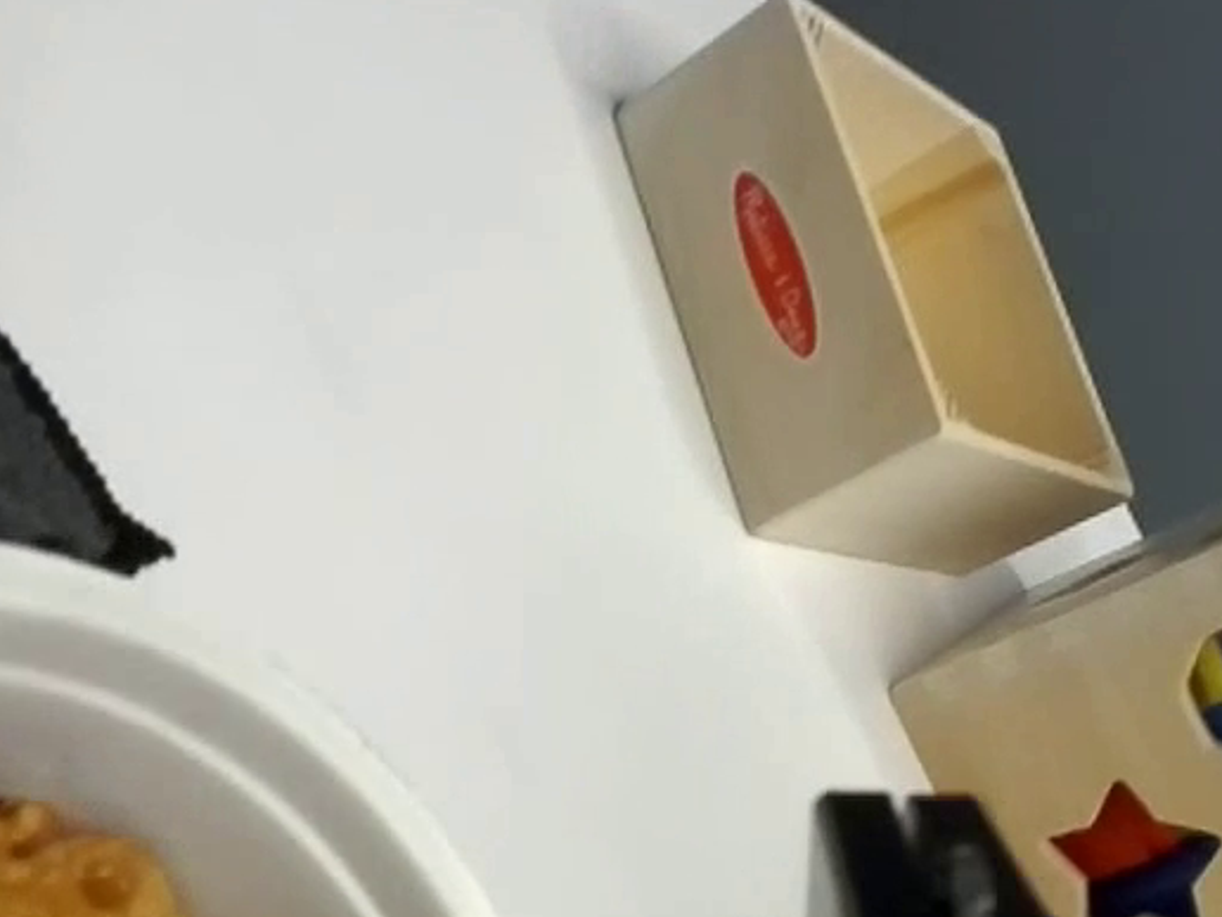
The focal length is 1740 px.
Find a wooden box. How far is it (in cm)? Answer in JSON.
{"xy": [882, 342], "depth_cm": 43.7}
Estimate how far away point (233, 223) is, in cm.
34.4
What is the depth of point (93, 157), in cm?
32.1
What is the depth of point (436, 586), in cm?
35.4
